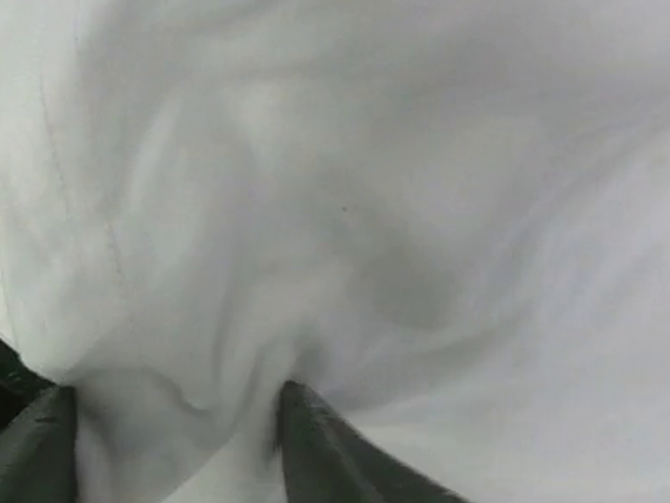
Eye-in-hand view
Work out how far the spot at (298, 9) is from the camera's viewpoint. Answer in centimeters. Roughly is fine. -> 12
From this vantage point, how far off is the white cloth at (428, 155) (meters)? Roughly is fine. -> 0.14
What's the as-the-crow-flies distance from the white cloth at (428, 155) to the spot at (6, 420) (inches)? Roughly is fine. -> 4
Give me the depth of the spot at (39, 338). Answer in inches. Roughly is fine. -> 5
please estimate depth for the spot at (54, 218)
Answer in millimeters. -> 125
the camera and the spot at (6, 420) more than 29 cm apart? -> no
